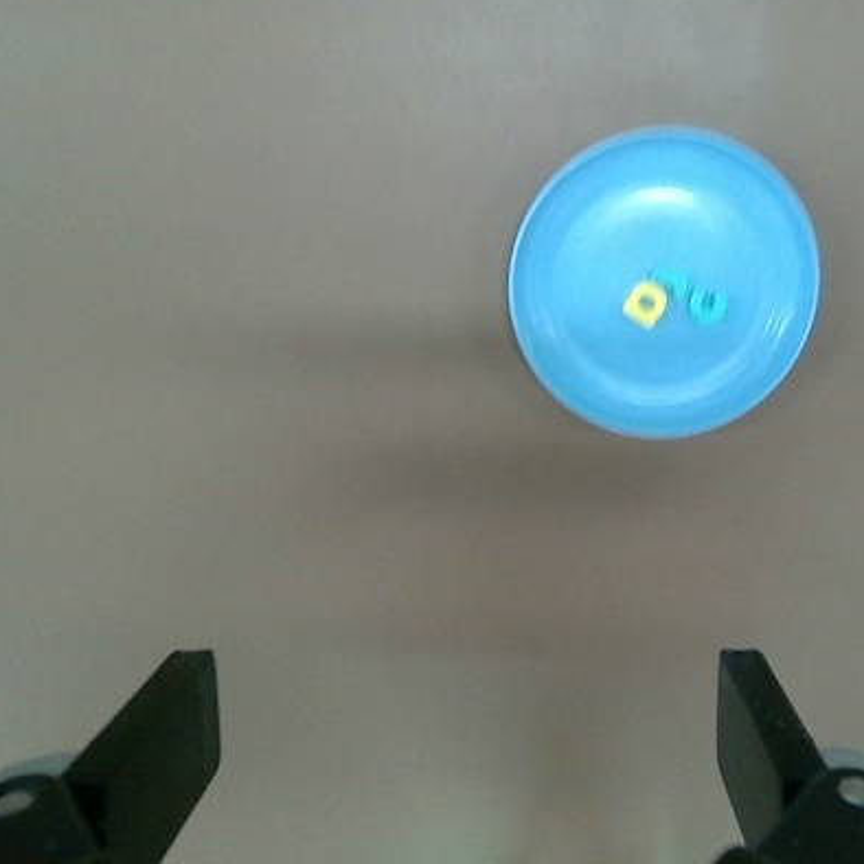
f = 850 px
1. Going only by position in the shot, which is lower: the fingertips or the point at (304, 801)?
In the shot, the point at (304, 801) appears lower than the fingertips.
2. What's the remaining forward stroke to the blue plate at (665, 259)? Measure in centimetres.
Close to 40.3 cm.
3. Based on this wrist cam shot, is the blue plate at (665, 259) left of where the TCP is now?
Nope.
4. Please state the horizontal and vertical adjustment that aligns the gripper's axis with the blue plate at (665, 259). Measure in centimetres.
Move 10.2 cm to the right and 8.5 cm up.
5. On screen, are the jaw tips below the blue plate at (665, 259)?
Yep.
